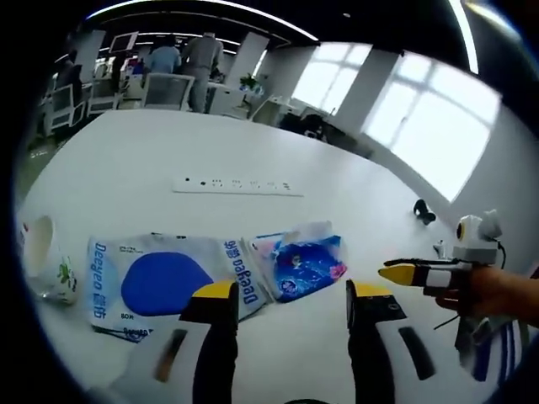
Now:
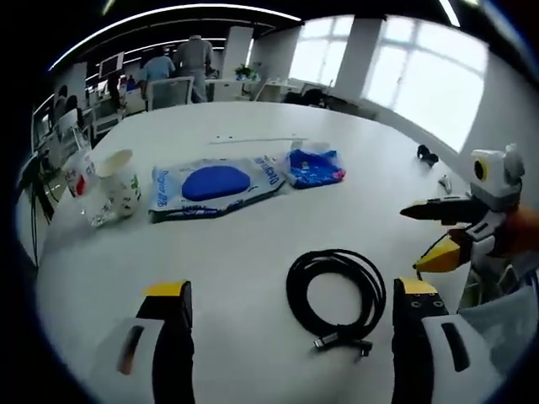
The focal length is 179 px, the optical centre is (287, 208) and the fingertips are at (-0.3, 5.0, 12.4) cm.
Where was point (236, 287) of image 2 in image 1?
out of view
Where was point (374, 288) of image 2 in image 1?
out of view
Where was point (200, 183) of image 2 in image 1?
[146, 287]
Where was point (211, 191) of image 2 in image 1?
[160, 306]
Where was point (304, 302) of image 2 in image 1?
out of view
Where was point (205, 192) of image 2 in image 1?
[151, 307]
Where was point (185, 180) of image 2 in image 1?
[126, 275]
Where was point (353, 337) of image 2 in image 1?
out of view
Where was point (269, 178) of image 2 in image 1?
[243, 291]
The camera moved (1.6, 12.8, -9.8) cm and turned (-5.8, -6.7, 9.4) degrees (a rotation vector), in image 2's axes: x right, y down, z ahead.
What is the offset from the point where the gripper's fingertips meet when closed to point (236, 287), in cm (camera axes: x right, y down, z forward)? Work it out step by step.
In image 1: out of view, so can't triangulate
Depth by eye ≈ 16.5 cm
Right of the camera ≈ -5.2 cm
Down from the camera ≈ 8.1 cm
From the fingertips = (right, down, depth) - fingertips = (-5.2, 8.1, 16.5) - (-0.3, 5.0, 12.4) = (-4.9, 3.1, 4.1) cm
If I closed now, would that point be between the fingertips? no
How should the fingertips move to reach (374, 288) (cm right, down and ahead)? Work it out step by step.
In image 1: out of view, so can't triangulate
Depth by eye ≈ 18.2 cm
Right of the camera ≈ 10.5 cm
Down from the camera ≈ 9.6 cm
From the fingertips = (right, down, depth) - fingertips = (10.5, 9.6, 18.2) - (-0.3, 5.0, 12.4) = (10.8, 4.6, 5.8) cm
If I closed now, would that point be between the fingertips? no
